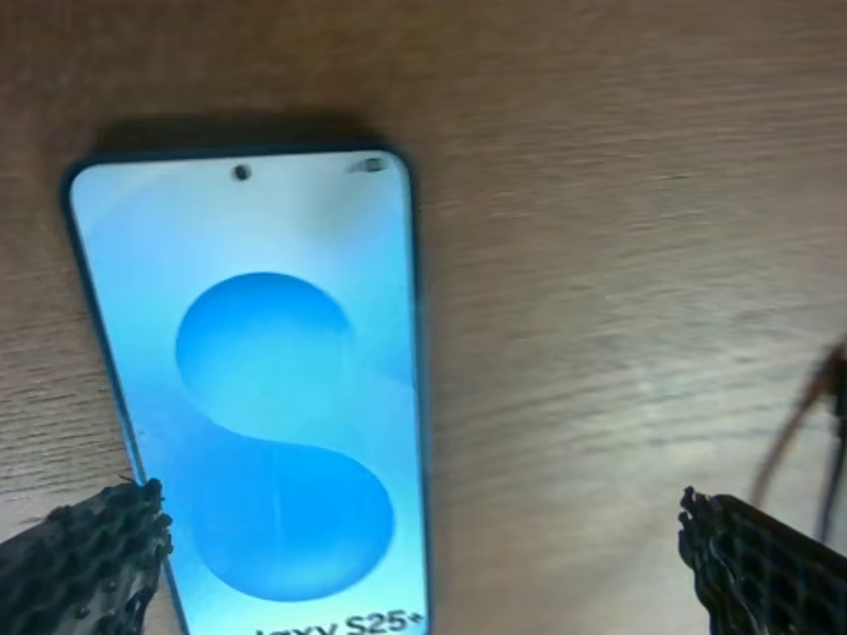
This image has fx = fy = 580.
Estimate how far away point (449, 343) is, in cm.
15.9
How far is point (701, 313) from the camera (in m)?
0.171
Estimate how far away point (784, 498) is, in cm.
20.6
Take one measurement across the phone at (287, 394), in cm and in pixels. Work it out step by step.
Real span: about 7.7 cm
Edge pixels: (116, 403), (421, 388)
Apparent span = sqrt((421 - 116)^2 + (403 - 388)^2) = 305 px
